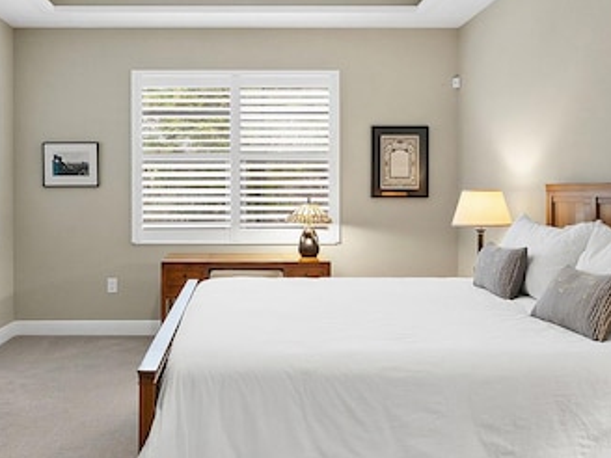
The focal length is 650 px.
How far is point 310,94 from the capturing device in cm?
569

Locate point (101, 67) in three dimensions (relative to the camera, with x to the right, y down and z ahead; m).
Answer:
(-1.78, -1.41, 5.44)

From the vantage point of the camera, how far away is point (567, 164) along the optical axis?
13.0 ft

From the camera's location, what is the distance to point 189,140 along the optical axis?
5613 mm

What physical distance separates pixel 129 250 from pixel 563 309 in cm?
389

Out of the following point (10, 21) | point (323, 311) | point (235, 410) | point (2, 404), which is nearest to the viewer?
point (235, 410)

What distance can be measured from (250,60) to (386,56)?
3.91 ft

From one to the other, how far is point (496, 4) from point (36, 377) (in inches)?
168

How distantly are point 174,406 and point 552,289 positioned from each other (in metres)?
1.64

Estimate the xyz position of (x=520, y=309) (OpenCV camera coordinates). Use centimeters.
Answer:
(95, 36, 308)

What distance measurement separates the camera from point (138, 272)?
561 cm

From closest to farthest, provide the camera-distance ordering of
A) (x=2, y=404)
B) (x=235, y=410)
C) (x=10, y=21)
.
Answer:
(x=235, y=410) → (x=2, y=404) → (x=10, y=21)

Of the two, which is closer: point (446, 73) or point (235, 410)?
point (235, 410)

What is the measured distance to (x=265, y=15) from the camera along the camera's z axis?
5.23 m

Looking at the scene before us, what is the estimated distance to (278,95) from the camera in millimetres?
5668

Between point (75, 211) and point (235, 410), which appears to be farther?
point (75, 211)

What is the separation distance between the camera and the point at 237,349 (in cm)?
217

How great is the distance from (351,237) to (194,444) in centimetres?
395

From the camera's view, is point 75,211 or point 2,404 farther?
point 75,211

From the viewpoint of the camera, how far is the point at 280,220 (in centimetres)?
575

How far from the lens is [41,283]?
5.50 m

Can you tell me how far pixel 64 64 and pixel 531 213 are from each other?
3.92 m

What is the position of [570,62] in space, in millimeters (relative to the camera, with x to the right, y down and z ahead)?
(1507, -967, 3880)
